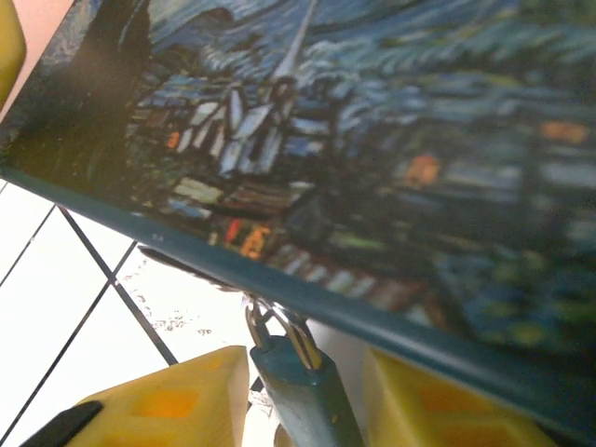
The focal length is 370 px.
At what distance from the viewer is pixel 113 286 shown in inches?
6.94

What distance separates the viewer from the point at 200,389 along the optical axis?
70 millimetres

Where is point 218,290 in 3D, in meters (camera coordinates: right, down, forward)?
(-0.030, 0.024, 0.141)

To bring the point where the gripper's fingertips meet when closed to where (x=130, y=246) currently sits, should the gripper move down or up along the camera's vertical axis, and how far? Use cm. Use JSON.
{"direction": "up", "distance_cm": 2.5}

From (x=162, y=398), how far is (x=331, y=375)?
3.3cm

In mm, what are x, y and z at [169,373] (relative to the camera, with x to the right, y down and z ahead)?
(-26, 29, 74)

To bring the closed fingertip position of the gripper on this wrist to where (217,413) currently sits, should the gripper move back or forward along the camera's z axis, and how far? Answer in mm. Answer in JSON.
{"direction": "back", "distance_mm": 32}

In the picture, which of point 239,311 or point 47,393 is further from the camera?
point 47,393

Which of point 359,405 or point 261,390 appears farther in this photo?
point 261,390

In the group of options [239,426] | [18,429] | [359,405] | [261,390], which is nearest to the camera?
[239,426]

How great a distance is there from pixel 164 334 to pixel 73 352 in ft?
0.20

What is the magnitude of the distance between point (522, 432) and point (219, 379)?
52 mm

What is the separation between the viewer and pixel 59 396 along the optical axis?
16.7cm

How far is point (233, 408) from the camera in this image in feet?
0.22

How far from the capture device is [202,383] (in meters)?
0.07

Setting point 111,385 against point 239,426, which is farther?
point 111,385

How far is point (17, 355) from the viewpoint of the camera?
19.8 cm

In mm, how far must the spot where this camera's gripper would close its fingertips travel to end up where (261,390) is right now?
33

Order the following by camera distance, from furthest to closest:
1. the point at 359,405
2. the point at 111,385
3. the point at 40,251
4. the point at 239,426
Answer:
1. the point at 40,251
2. the point at 111,385
3. the point at 359,405
4. the point at 239,426

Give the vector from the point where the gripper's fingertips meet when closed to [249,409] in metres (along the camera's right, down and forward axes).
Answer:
(-0.017, 0.023, 0.023)

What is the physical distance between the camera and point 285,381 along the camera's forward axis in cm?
7.5

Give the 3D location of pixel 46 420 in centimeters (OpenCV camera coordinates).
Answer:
(-11.4, 8.7, 16.5)

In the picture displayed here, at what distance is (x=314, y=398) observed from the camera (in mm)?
74

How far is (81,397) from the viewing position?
159 millimetres

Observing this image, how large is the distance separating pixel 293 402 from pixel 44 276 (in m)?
0.20

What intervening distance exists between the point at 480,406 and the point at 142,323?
0.447ft
